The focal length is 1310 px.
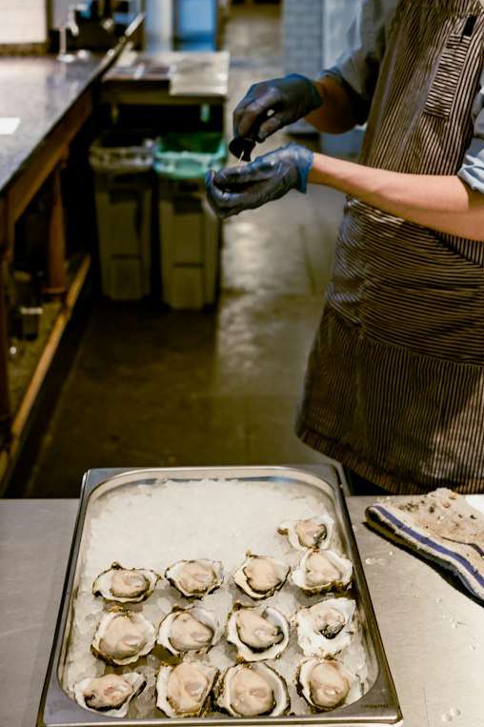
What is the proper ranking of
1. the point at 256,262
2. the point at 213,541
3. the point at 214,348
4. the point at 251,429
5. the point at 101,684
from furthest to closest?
the point at 256,262 > the point at 214,348 > the point at 251,429 > the point at 213,541 > the point at 101,684

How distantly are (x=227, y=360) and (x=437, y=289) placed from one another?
345 cm

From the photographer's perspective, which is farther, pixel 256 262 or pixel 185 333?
pixel 256 262

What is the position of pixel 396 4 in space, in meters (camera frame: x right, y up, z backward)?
(0.28, 0.66, -2.36)

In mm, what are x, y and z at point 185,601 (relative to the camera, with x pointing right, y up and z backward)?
(-59, -250, -1408)

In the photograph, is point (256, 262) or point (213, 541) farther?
point (256, 262)

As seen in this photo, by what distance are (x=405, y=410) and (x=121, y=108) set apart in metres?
5.03

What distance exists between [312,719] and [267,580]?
0.81 ft

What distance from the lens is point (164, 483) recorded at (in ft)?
5.44

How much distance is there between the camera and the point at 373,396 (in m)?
2.33

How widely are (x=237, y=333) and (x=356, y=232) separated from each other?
3704 millimetres

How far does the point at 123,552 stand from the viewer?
4.99 feet

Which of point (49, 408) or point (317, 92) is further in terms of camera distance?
point (49, 408)

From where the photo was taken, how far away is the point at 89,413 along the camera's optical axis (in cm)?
509

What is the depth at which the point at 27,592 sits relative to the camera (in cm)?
153

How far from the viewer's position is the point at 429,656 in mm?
1397

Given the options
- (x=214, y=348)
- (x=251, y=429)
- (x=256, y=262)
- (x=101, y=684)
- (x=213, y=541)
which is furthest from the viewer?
(x=256, y=262)

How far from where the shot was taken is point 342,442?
242 cm

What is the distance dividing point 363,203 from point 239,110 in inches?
11.3

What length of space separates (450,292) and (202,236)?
4.12m

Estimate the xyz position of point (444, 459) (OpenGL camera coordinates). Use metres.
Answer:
(0.35, -0.17, -2.26)

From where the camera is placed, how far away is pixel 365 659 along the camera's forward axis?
1.29m

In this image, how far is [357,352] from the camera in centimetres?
236
